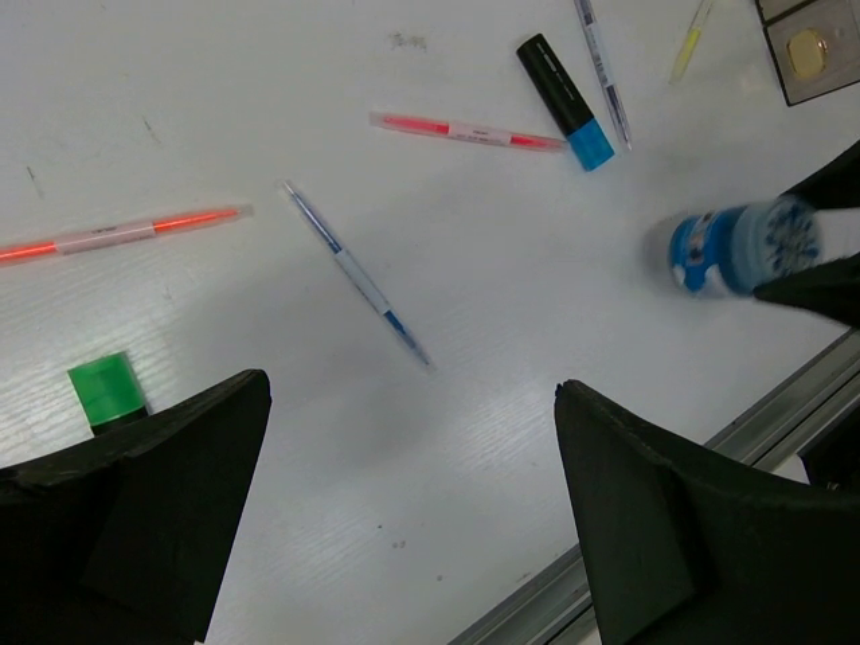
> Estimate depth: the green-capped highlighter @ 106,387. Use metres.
approx. 0.275 m
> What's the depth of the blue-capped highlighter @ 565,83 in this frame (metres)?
approx. 0.384 m
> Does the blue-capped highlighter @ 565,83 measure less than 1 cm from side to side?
no
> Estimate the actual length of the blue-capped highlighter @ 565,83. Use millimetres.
approx. 104 mm
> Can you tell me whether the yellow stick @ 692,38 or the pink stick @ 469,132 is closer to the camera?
the pink stick
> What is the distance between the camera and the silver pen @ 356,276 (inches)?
approx. 13.2 in
